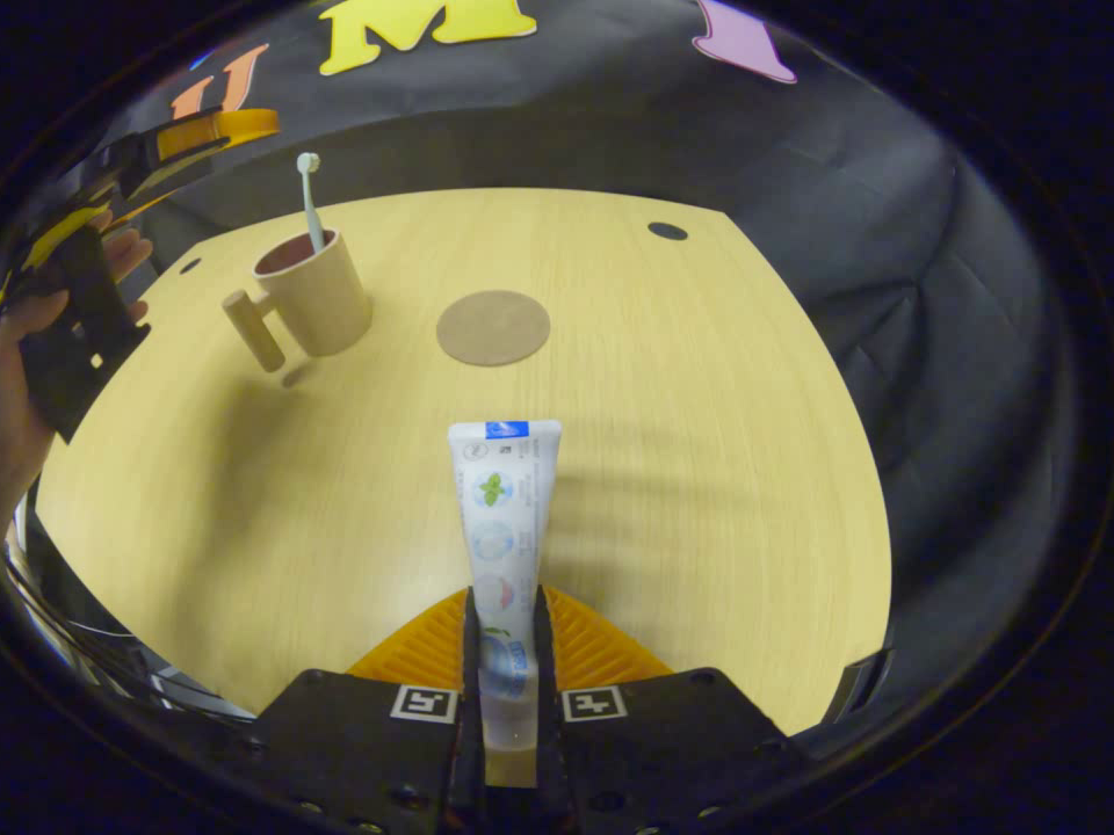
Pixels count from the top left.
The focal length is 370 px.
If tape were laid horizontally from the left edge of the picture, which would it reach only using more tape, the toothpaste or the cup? the toothpaste
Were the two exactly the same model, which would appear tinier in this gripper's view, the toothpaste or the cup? the cup
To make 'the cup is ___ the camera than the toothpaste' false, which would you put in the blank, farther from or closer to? closer to
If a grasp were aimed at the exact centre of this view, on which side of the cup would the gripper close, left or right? right
